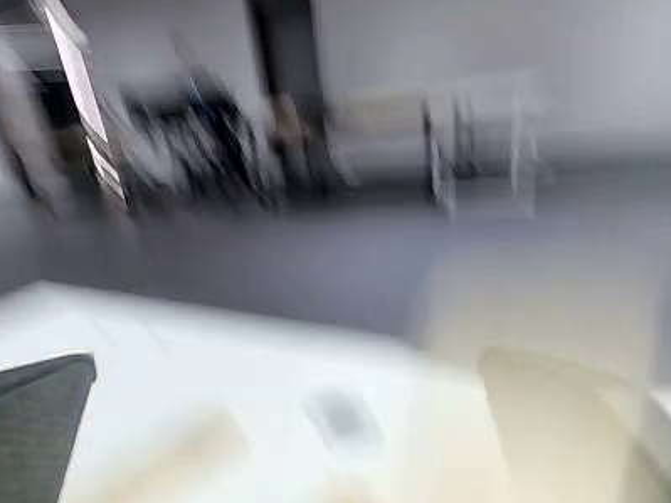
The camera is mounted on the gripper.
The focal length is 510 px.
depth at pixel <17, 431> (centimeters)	7
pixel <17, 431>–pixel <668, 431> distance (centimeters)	9
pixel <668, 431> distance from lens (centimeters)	6
